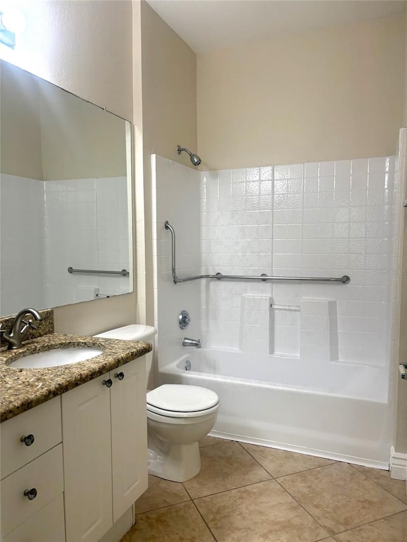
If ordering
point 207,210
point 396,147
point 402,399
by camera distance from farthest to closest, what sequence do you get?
point 207,210 → point 396,147 → point 402,399

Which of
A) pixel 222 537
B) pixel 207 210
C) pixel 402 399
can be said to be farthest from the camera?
pixel 207 210

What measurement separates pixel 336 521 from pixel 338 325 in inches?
52.9

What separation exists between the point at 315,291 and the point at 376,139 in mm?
1119

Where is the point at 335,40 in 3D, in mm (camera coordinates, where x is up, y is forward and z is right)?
(1587, 2715, 907)

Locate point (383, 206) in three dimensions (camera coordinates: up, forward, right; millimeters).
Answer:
(434, 2670, 1215)

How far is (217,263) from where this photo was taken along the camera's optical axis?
3.18 meters

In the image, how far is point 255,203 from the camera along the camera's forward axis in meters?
3.03

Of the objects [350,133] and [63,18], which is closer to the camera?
[63,18]

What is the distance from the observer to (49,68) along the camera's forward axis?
1.78 metres

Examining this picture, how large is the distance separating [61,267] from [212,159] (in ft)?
5.60

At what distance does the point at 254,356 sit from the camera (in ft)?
9.98

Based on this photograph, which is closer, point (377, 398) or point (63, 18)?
point (63, 18)

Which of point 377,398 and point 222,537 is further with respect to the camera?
point 377,398

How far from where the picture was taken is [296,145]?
2875 millimetres

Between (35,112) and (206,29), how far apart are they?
1586mm

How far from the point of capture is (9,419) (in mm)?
1015

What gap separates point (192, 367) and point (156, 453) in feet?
2.70

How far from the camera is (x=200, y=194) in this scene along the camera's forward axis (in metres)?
3.19

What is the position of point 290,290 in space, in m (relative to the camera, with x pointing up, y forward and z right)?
(-0.15, 2.96, 0.65)

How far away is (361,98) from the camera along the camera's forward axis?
269 centimetres

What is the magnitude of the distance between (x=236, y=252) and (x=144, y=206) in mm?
962

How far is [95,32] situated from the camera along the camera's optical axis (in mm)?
2062
